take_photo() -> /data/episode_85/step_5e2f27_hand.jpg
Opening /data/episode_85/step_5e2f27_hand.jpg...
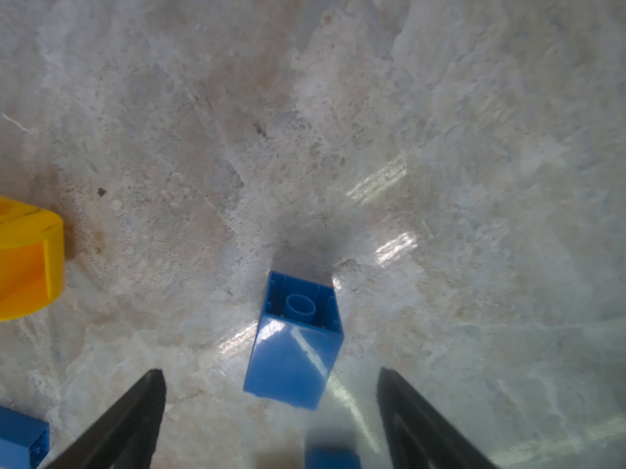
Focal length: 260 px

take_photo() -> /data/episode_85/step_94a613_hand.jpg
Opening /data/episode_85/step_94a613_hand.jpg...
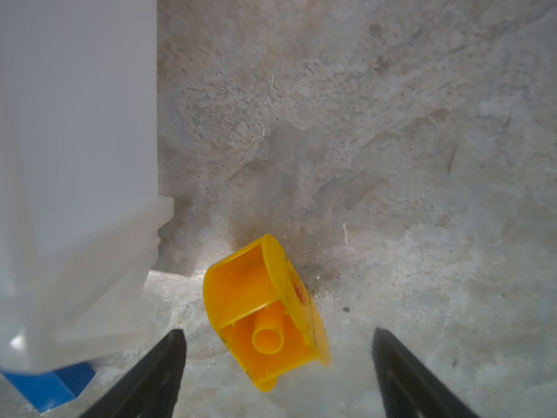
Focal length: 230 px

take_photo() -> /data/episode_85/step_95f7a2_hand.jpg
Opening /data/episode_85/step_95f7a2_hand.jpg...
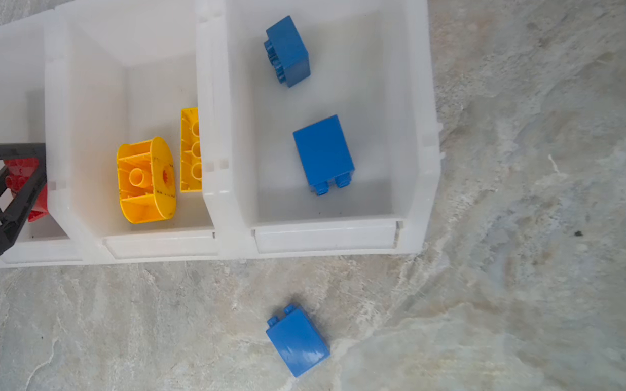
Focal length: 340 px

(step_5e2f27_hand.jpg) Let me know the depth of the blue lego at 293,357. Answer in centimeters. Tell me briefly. In camera coordinates, the blue lego at 293,357 has a depth of 10.3 centimeters.
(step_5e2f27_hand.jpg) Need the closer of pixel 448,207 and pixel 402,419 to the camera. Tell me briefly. Between pixel 448,207 and pixel 402,419, the one more in the foreground is pixel 402,419.
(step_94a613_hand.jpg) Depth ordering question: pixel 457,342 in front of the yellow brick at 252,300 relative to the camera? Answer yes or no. No
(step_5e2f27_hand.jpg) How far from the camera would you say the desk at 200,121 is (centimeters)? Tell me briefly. Measured from the camera, the desk at 200,121 is 10.1 centimeters away.
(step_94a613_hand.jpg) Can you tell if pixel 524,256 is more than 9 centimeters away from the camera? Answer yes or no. Yes
